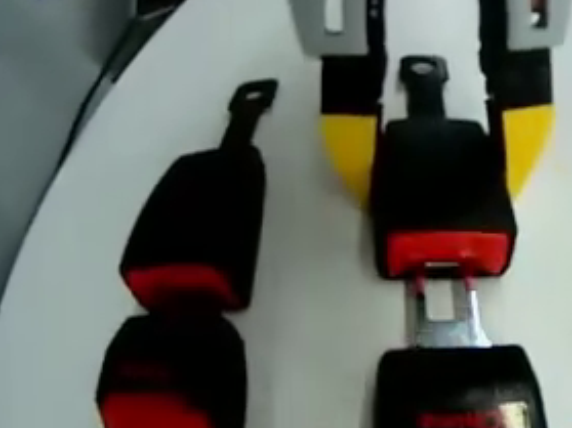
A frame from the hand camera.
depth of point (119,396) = 5 in
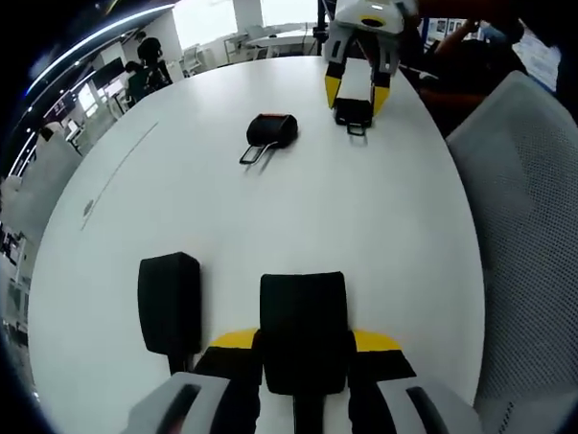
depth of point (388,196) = 7 in
